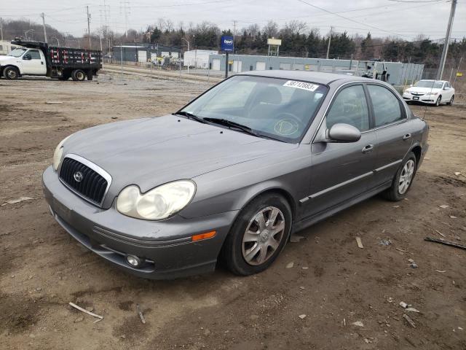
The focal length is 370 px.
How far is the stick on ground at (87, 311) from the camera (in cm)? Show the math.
Endpoints: (68, 303), (102, 319)
Actual span: about 26.1 cm
Span in pixels = sqrt((102 - 68)^2 + (319 - 303)^2) = 38 px
Depth = focal length * actual span / span in pixels = 370 * 26.1 / 38 = 254.1 cm
